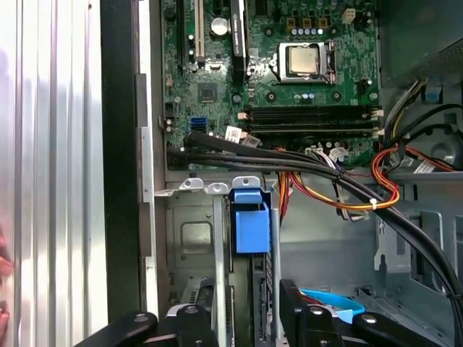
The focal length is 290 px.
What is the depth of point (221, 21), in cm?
31.4
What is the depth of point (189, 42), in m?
0.31
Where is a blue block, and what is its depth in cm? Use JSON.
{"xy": [253, 223], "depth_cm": 17.8}
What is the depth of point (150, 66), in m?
0.17
